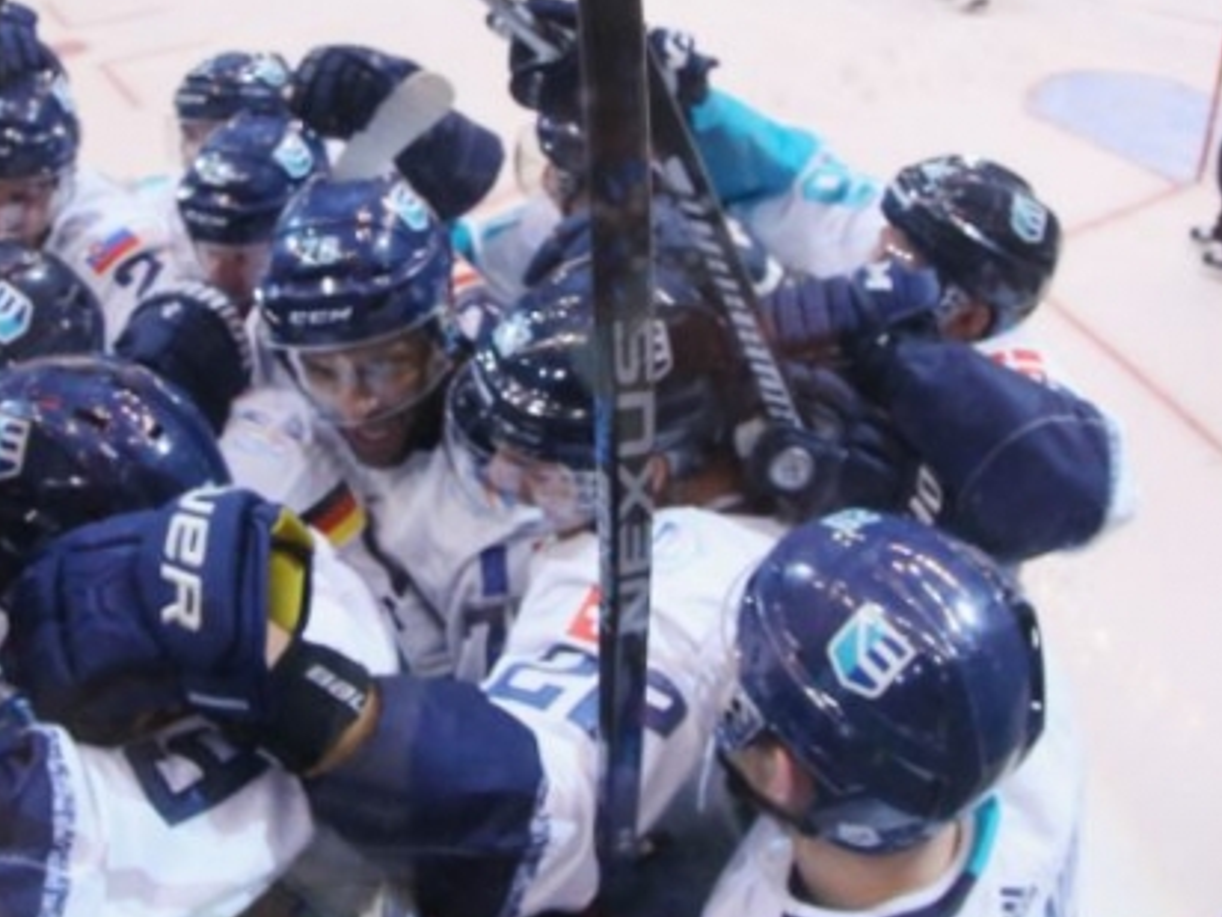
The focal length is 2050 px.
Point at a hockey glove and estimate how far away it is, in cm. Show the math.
Position in the image: (185, 630)
Edges: (7, 595), (372, 681)
Size in pixels = √((372 - 7)² + (681 - 595)²) = 375 px
Actual size ≈ 28.0 cm
Distance from the camera = focal length · actual size / size in pixels = 2050 · 28.0 / 375 = 153.1 cm
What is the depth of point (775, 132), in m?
2.074
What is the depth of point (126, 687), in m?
1.529
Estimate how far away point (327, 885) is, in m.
1.610
